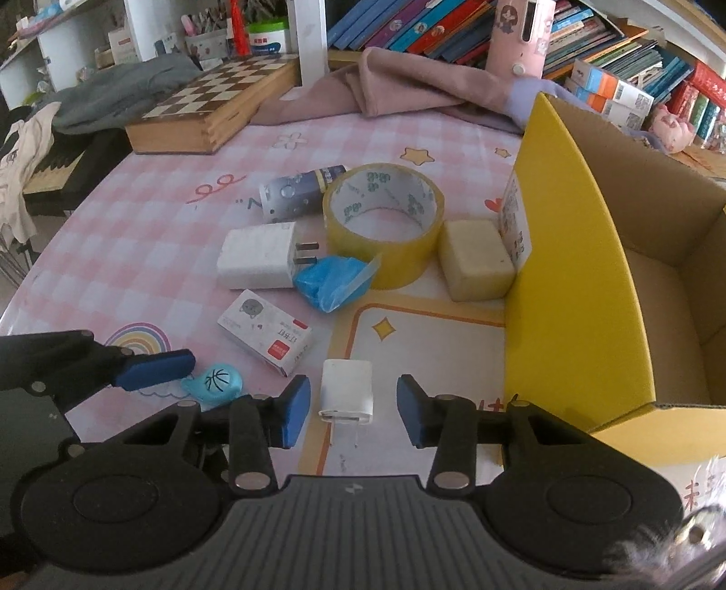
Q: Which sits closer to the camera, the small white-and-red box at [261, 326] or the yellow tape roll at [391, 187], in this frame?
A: the small white-and-red box
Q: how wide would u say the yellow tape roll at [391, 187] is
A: 7.5 cm
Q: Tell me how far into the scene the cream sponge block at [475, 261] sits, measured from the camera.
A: 21.0 cm
